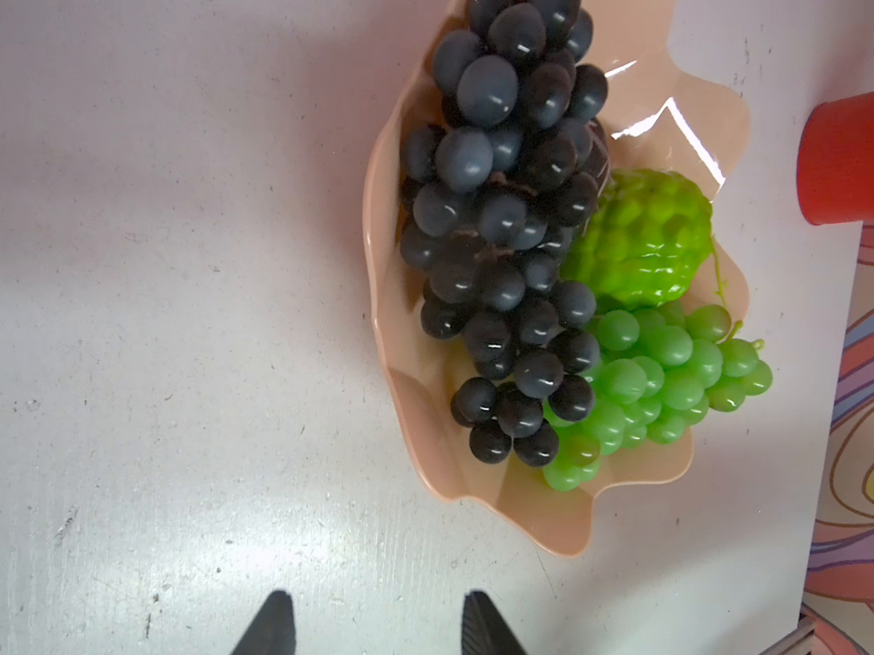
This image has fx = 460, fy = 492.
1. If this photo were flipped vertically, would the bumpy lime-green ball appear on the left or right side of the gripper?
right
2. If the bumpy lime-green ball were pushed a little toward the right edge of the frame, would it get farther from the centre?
yes
